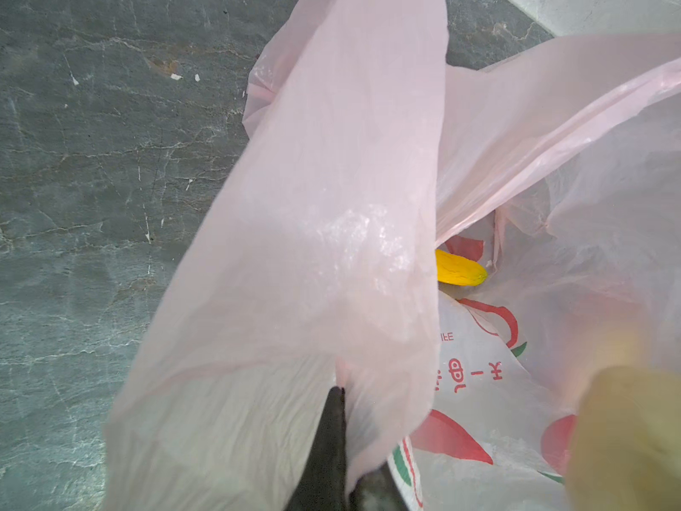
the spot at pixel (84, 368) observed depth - 18 cm
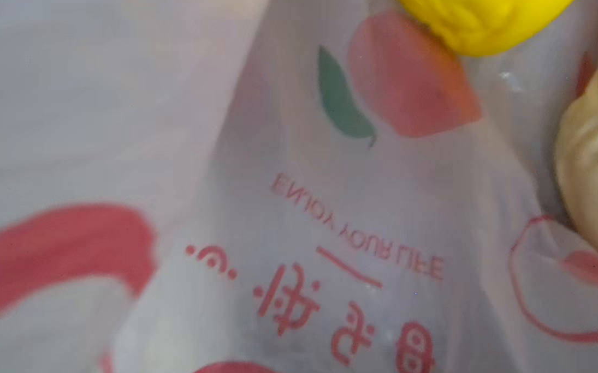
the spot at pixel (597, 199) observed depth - 12 cm
